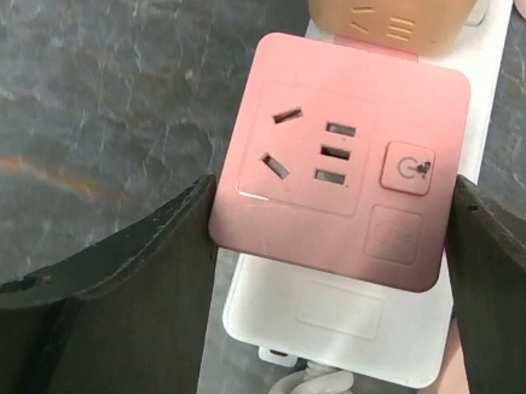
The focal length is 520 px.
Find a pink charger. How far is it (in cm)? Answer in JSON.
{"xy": [331, 203], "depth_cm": 13.1}
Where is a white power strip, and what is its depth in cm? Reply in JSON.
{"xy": [331, 319], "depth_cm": 18.2}
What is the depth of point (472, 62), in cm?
20.0
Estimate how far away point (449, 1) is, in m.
0.158
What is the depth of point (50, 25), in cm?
23.5
